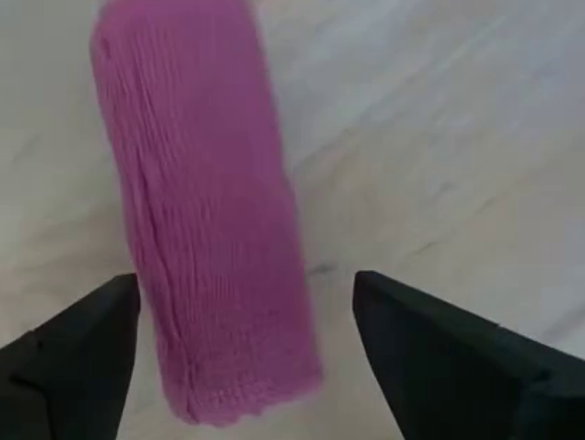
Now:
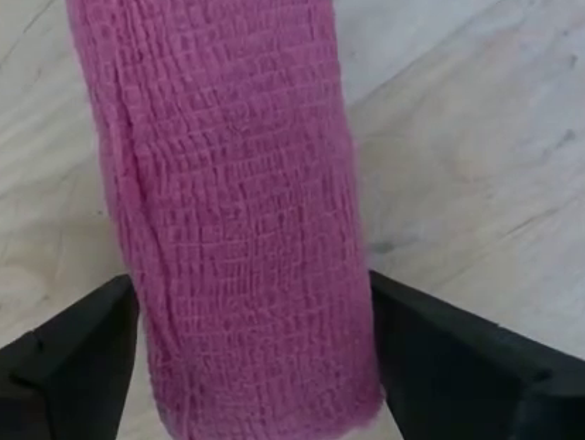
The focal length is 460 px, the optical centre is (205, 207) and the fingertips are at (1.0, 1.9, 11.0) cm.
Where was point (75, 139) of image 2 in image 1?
[97, 191]
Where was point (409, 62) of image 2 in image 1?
[329, 139]
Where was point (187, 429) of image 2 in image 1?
[186, 398]
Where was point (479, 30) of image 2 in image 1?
[375, 117]
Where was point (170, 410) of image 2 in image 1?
[173, 385]
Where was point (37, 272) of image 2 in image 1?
[58, 297]
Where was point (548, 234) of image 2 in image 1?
[441, 254]
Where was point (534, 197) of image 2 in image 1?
[428, 228]
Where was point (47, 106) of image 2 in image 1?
[75, 169]
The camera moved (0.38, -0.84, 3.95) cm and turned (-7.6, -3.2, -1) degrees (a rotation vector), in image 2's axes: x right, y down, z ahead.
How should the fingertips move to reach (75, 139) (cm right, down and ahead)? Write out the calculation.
In image 1: (97, 191)
Lens distortion: small
Without the rotation = (97, 191) rotated by (7.6, 3.2, 1) degrees = (123, 128)
Parallax in x = 123 - 75 = 48 px
Pixels from centre = 123 - 205 = -82 px
Depth = (focal length * move right - pixels from centre * move ahead) / parallax = (460 * 0.38 - (-82) * 3.95) / 48 = (174.8 - (-323.9)) / 48 = 498.7 / 48 = 10.4 cm
Right of the camera = (x - centre x) * depth / focal length = (75 - 205) * 10.4 / 460 = -2.9 cm
Down from the camera = (y - centre y) * depth / focal length = (139 - 207) * 10.4 / 460 = -1.5 cm
From the fingertips = (right, down, depth) - fingertips = (-2.9, -1.5, 10.4) - (1.0, 1.9, 11.0) = (-3.9, -3.4, -0.6) cm
Between the fingers? no
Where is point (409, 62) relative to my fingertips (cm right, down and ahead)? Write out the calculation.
In image 1: (329, 139)
Lens distortion: small
Without the rotation = (329, 139) rotated by (7.6, 3.2, 1) degrees = (363, 76)
Parallax in x = 363 - 409 = -46 px
Pixels from centre = 363 - 205 = 158 px
Depth = (focal length * move right - pixels from centre * move ahead) / parallax = (460 * 0.38 - 158 * 3.95) / (-46) = (174.8 - 624.1) / (-46) = -449.3 / (-46) = 9.8 cm
Right of the camera = (x - centre x) * depth / focal length = (409 - 205) * 9.8 / 460 = 4.3 cm
Down from the camera = (y - centre y) * depth / focal length = (62 - 207) * 9.8 / 460 = -3.1 cm
From the fingertips = (right, down, depth) - fingertips = (4.3, -3.1, 9.8) - (1.0, 1.9, 11.0) = (3.3, -5.0, -1.2) cm
Between the fingers? no
